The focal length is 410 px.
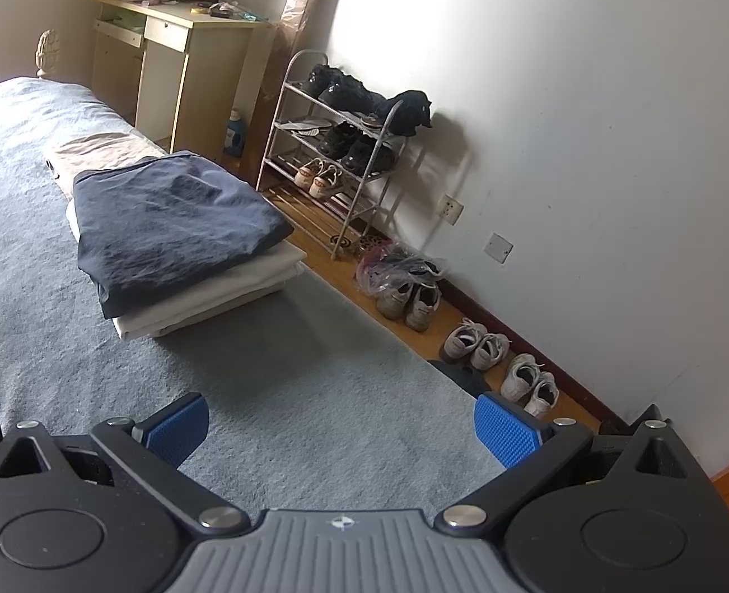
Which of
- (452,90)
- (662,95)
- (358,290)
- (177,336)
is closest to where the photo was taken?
(177,336)

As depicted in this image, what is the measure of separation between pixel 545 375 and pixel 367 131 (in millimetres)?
1019

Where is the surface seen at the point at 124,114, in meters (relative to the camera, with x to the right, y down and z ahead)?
(-1.088, -0.841, 1.574)

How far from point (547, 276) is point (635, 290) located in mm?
316

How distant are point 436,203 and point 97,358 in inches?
48.45

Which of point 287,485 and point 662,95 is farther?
point 662,95

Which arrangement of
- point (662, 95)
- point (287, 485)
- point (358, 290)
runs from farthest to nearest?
point (358, 290), point (662, 95), point (287, 485)

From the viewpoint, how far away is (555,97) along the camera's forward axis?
3.510 ft

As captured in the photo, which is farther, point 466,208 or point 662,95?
point 466,208

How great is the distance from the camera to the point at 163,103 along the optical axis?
1.333m

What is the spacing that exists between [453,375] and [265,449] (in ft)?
3.157

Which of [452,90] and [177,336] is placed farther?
[452,90]

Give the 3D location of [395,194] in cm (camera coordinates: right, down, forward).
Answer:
(11.4, -36.8, 149.0)

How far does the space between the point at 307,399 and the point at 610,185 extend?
1.124 m

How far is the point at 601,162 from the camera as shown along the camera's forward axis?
1083 mm

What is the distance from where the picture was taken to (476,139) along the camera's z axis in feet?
4.125

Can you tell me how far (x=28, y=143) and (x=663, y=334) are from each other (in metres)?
1.850

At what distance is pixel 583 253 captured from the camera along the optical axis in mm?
1237

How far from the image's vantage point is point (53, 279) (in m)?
0.436

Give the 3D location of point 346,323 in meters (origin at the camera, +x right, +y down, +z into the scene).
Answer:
(-0.026, 0.038, 0.601)

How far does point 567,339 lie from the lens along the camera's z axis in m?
1.394

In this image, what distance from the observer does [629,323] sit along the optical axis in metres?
1.241

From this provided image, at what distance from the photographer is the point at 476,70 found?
114.9 cm
